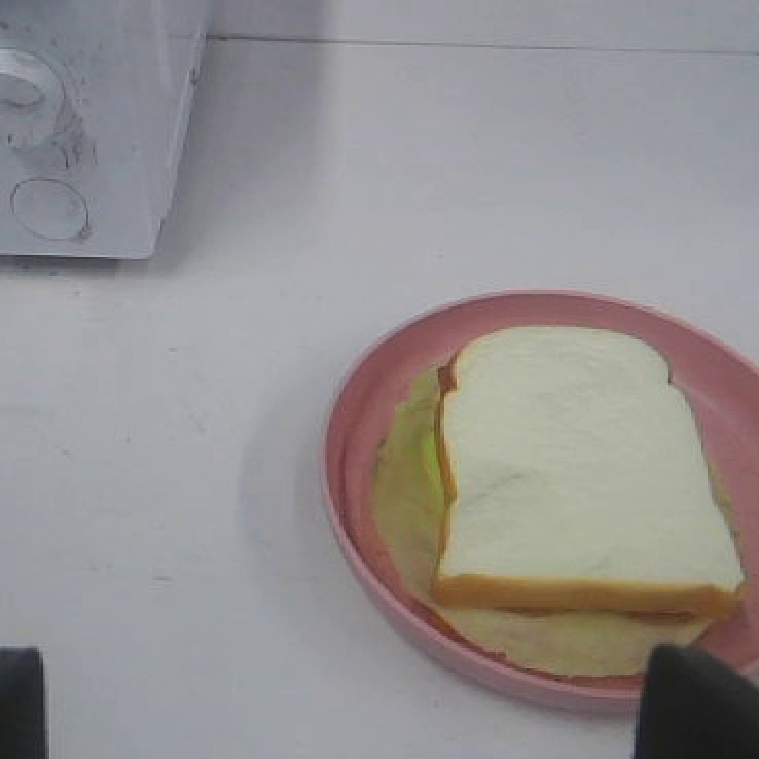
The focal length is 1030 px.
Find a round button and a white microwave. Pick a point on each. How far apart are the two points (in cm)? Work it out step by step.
Round button: at (50, 210), depth ~ 49.6 cm
White microwave: at (31, 118), depth ~ 43.8 cm
Offset in the image plane ~ 2.7 cm
Depth offset = 49.6 - 43.8 = 5.8 cm
Total distance = sqrt(offset in the image plane**2 + depth offset**2) = sqrt(2.7**2 + 5.8**2) = 6.4 cm
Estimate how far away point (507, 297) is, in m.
0.492
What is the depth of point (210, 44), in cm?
68.9
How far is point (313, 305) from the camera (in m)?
0.527
